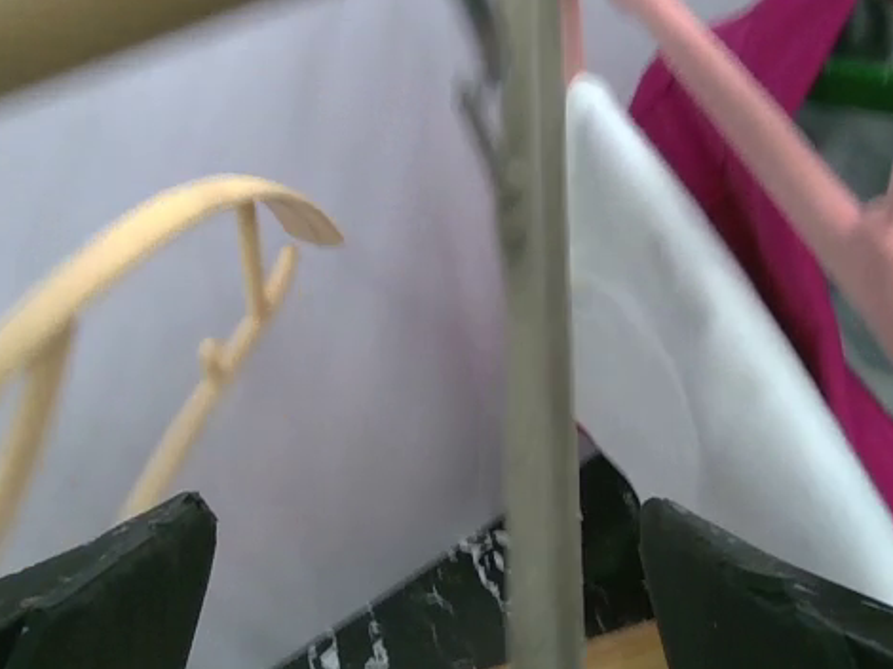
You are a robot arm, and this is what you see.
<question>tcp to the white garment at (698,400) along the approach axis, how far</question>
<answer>approx. 0.04 m</answer>
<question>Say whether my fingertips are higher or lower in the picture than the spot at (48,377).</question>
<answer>lower</answer>
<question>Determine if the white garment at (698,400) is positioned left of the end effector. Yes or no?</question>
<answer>no</answer>
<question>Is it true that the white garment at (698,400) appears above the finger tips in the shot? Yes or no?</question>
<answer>yes</answer>
